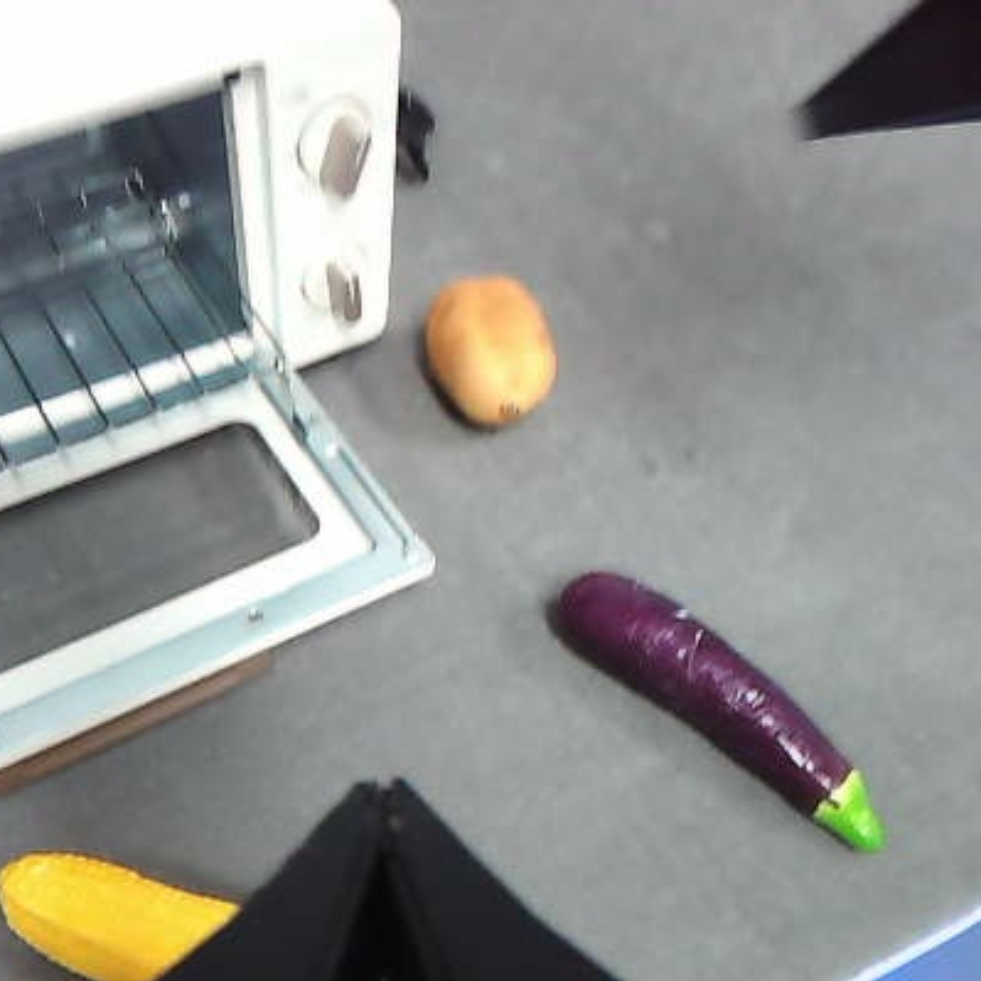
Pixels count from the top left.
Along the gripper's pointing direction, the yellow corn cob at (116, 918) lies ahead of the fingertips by 24.4 cm.
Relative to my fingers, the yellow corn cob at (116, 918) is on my left.
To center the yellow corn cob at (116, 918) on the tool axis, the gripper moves 9.9 cm to the left and 19.0 cm down.
